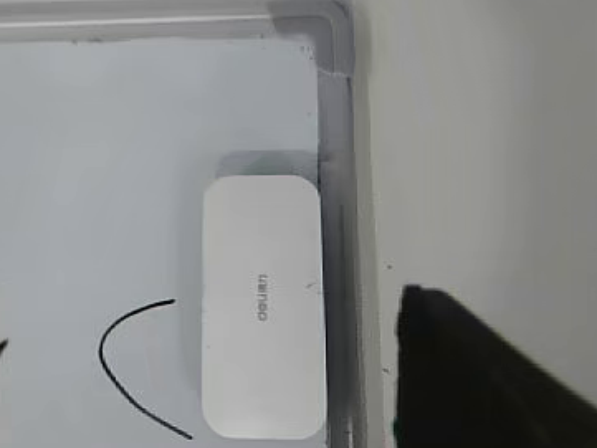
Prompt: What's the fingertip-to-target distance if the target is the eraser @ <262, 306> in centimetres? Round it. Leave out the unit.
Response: 29

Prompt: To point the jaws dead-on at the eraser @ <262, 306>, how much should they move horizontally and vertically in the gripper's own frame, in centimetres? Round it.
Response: 4 to the right, 16 down

